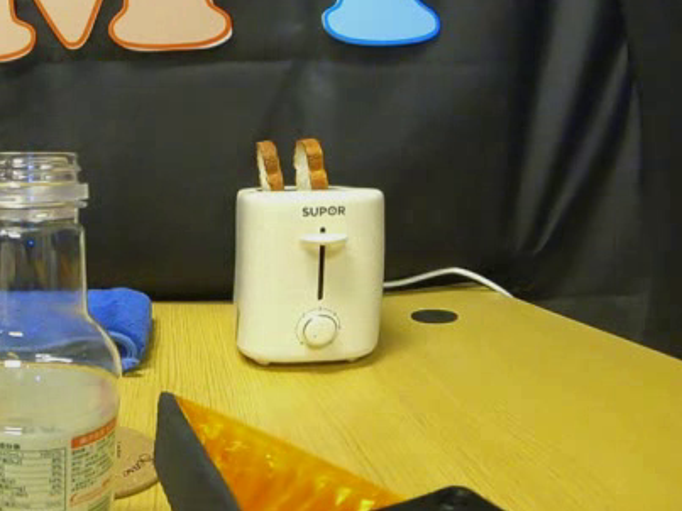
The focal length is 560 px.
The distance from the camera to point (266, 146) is 19.4 inches.
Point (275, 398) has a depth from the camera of 15.3 inches.
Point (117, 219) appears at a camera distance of 23.2 inches.
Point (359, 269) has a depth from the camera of 17.2 inches.
